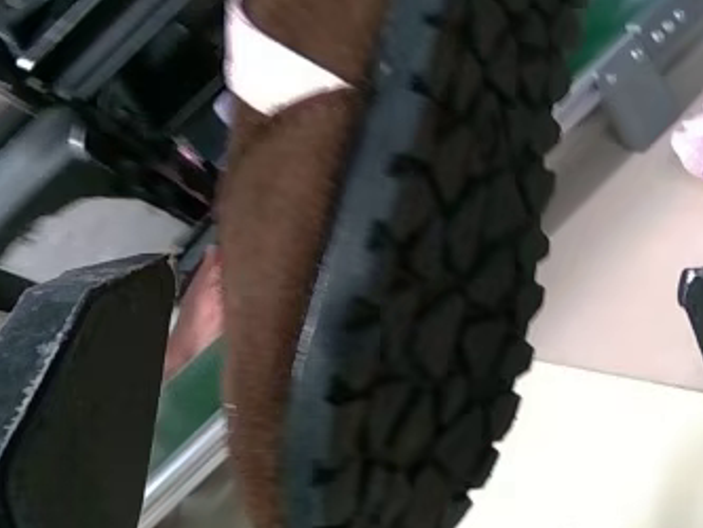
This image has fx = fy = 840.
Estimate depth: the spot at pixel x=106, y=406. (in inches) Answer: 3.1 inches
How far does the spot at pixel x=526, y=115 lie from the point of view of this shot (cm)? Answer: 13.9 centimetres
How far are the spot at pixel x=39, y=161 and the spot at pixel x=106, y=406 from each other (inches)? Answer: 2.6 inches
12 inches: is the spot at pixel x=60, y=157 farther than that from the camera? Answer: No
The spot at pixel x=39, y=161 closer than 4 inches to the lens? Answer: No
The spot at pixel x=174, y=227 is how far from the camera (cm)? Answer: 15.3 centimetres
